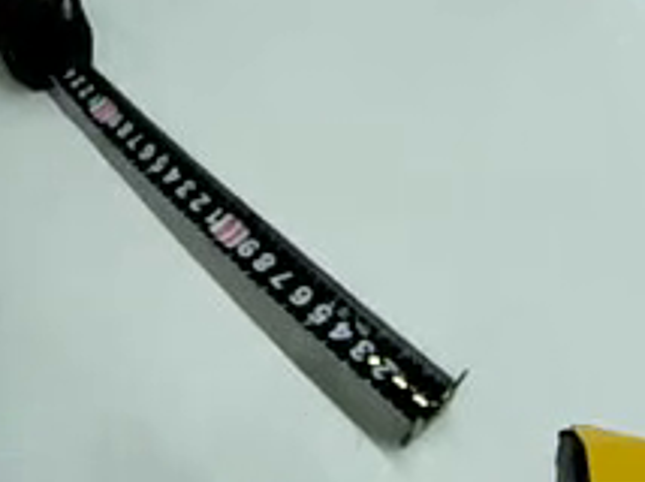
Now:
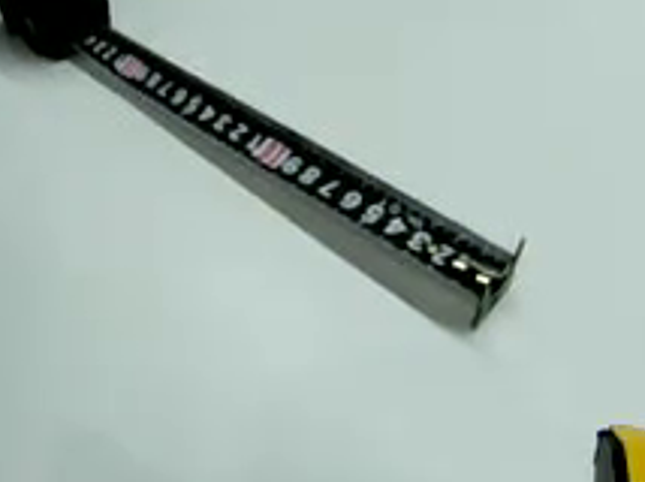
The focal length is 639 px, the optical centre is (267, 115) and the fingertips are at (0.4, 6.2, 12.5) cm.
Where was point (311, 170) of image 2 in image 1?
[267, 256]
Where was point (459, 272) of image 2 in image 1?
[397, 390]
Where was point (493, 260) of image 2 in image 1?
[433, 382]
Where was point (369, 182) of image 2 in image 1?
[322, 279]
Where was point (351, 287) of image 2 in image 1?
[292, 384]
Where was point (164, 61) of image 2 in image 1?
[137, 111]
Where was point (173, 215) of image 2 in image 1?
[124, 282]
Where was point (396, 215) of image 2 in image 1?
[343, 319]
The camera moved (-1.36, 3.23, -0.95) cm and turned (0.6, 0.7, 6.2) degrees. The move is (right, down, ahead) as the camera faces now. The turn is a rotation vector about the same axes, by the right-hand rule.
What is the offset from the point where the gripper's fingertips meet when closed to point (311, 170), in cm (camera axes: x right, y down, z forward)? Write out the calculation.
Match in image 1: (267, 256)
Lens distortion: small
With the camera's turn undone = (267, 256) rotated by (-0.6, -0.7, -6.2) degrees = (275, 263)
Shift in y = 263 - 170 = 93 px
Pixels from centre = 263 - 115 = 148 px
Depth = (focal length * move down - pixels from centre * move ahead) / shift = (639 * 3.23 - 148 * (-0.95)) / 93 = (2063.97 - (-140.6)) / 93 = 2204.57 / 93 = 23.7 cm
Right of the camera = (x - centre x) * depth / focal length = (311 - 267) * 23.7 / 639 = 1.6 cm
Down from the camera = (y - centre y) * depth / focal length = (170 - 115) * 23.7 / 639 = 2.0 cm
From the fingertips = (right, down, depth) - fingertips = (1.6, 2.0, 23.7) - (0.4, 6.2, 12.5) = (1.2, -4.2, 11.2) cm
Between the fingers? no
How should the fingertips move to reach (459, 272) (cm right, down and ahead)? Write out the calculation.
Match in image 1: (397, 390)
Lens distortion: too large to triangulate
Estimated depth: about 18.9 cm
Right of the camera: about 6.0 cm
Down from the camera: about 4.9 cm
From the fingertips = (right, down, depth) - fingertips = (6.0, 4.9, 18.9) - (0.4, 6.2, 12.5) = (5.6, -1.3, 6.4) cm
Between the fingers? no
